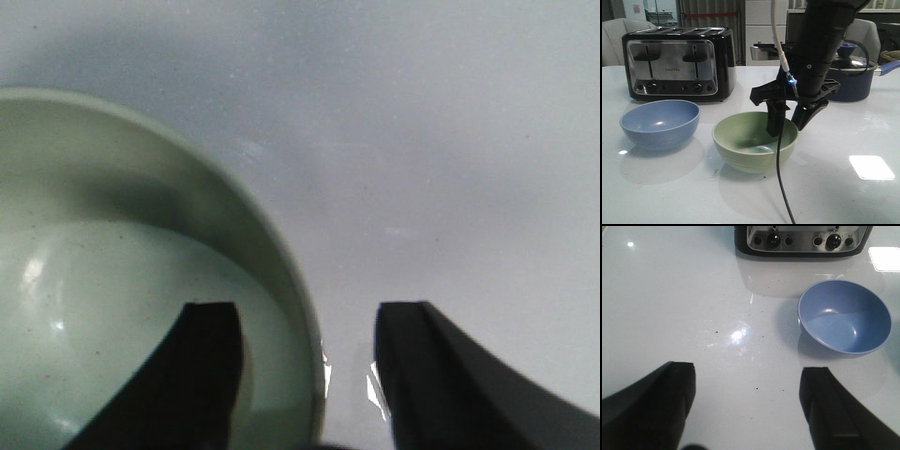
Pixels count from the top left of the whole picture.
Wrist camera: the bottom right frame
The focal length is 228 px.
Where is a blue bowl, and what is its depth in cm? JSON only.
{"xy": [844, 323], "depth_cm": 38.8}
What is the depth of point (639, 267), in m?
0.47
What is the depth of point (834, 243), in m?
0.44
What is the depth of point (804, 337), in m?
0.38
